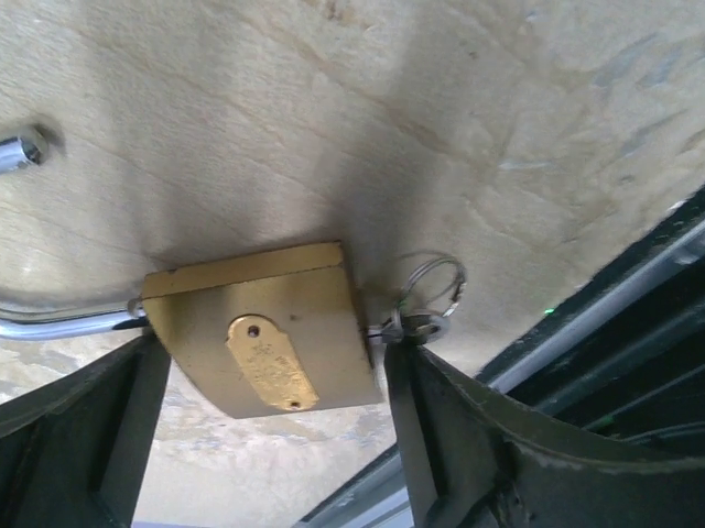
Input: Give the lateral move that would center the gripper on the ringed key @ (416, 325). Use centimeters.
Output: Right 4.1 cm
Input: I want to know the distance between the gripper fingertips and the large brass padlock @ (268, 319). Use centimeters.
Output: About 3.5 cm
